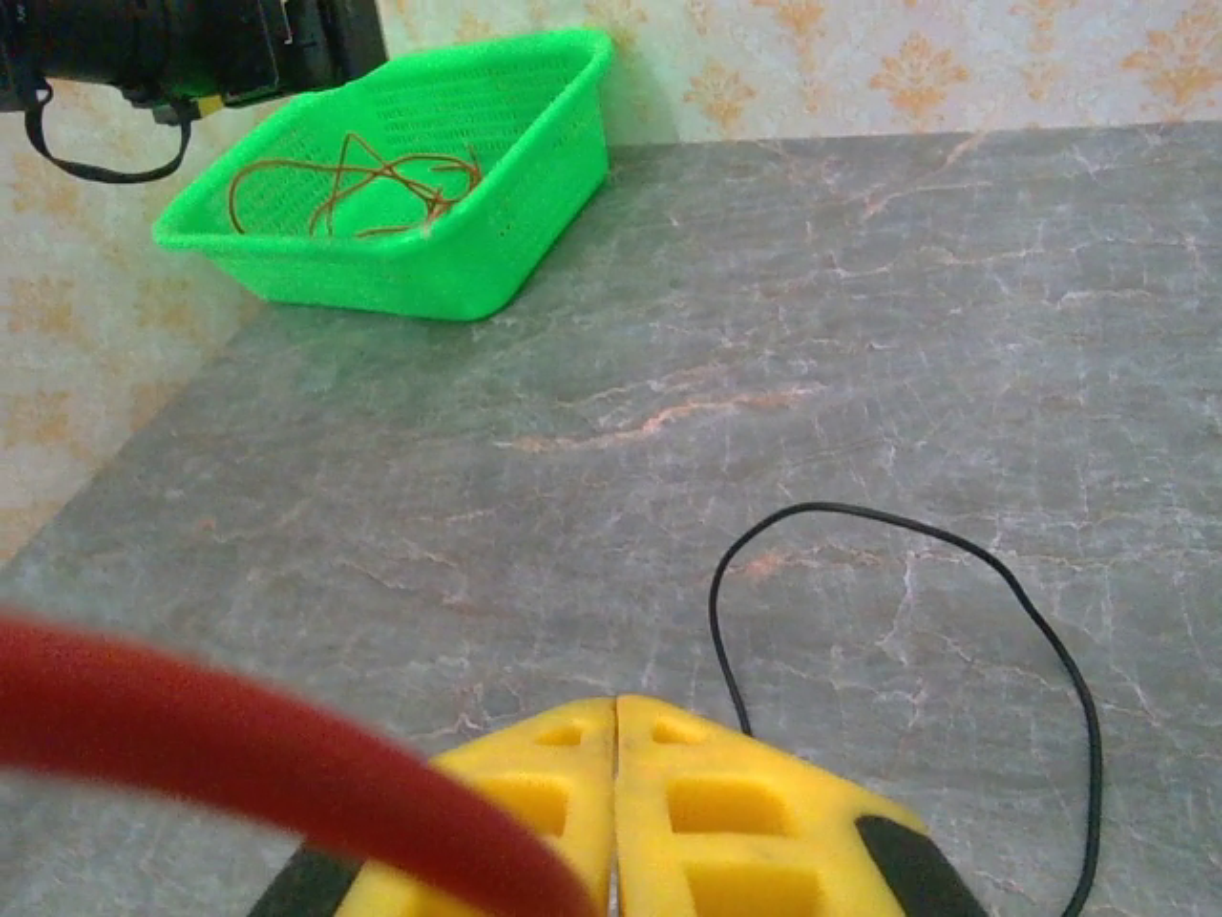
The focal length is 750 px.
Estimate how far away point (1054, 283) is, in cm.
37.7
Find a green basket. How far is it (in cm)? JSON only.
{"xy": [516, 100], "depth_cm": 62.8}
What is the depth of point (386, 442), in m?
0.484
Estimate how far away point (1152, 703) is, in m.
0.248
